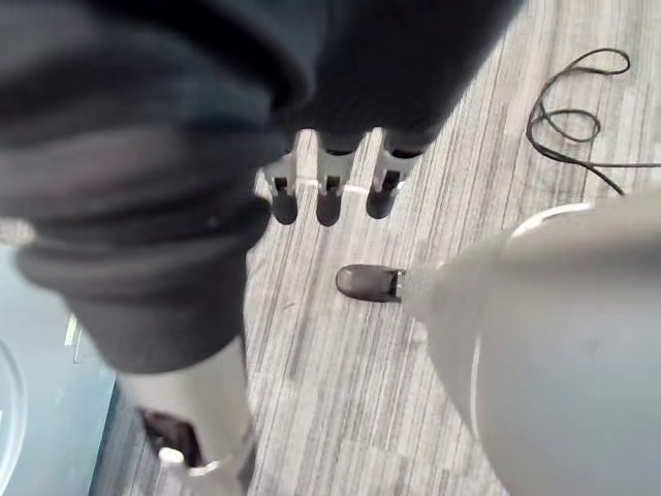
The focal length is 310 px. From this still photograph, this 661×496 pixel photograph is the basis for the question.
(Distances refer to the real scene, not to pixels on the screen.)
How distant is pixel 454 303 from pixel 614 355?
0.301 feet

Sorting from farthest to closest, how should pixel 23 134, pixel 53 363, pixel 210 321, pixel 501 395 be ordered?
pixel 53 363 → pixel 501 395 → pixel 210 321 → pixel 23 134

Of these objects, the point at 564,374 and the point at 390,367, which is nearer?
the point at 564,374

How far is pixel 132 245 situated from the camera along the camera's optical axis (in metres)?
0.043

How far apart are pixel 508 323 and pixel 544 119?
2.139 ft

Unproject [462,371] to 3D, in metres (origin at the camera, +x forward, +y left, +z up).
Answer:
(0.155, -0.070, -0.055)

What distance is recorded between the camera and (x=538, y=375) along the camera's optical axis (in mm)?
110

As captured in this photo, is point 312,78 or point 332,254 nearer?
point 312,78

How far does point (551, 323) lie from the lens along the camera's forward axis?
0.357 ft

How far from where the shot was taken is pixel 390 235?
2.014ft

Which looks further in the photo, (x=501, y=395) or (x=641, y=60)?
(x=641, y=60)

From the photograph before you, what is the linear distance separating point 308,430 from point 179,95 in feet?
2.121

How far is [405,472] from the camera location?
0.544 m

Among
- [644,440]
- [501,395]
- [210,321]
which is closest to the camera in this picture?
[210,321]

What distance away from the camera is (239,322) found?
0.065 meters

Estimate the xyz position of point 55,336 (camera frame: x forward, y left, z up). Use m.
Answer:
(0.461, 0.396, -0.112)

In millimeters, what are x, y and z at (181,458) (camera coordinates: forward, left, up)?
(65, 29, -41)

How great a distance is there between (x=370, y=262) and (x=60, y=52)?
597 millimetres

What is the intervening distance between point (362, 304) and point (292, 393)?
218mm

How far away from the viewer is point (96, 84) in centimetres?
3.1

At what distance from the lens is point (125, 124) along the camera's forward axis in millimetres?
36

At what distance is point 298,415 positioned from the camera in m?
0.595

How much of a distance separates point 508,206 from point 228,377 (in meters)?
0.645
